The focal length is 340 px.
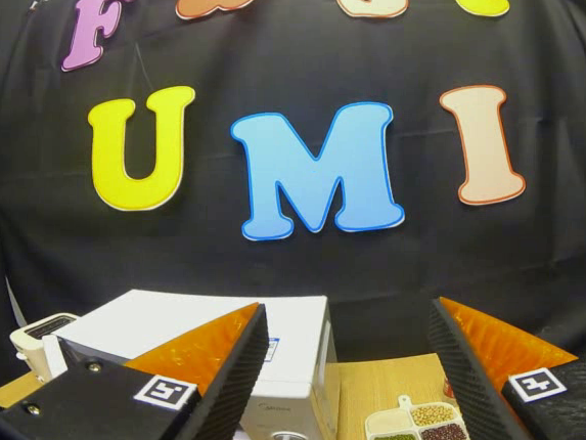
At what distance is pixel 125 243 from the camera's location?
0.747 metres

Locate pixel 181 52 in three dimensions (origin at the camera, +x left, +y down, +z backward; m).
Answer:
(0.294, -0.448, -0.676)

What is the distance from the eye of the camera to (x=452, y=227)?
0.667m

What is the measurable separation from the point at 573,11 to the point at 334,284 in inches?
42.36

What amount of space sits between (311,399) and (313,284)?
1.383 feet

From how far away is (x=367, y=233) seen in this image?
0.698m

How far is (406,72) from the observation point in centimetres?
63.4

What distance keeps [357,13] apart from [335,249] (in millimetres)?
635

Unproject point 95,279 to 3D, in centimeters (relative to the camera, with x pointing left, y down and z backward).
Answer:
(53.2, 20.2, -75.2)

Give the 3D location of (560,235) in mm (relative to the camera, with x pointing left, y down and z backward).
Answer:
(-644, 76, -605)

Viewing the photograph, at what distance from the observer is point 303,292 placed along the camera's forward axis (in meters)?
0.736

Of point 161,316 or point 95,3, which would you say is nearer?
point 161,316

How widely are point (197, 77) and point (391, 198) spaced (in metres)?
0.550

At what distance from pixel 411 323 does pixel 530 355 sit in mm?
692

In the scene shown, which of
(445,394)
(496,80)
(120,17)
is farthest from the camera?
(120,17)

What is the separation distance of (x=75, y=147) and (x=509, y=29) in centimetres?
121.0

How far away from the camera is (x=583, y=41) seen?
1.577 ft

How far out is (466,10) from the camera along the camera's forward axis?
22.87 inches

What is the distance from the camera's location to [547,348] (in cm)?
8.4

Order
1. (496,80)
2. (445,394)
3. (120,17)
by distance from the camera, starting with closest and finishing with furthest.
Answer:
(445,394) < (496,80) < (120,17)

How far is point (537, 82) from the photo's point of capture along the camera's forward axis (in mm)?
574

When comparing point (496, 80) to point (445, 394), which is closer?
point (445, 394)
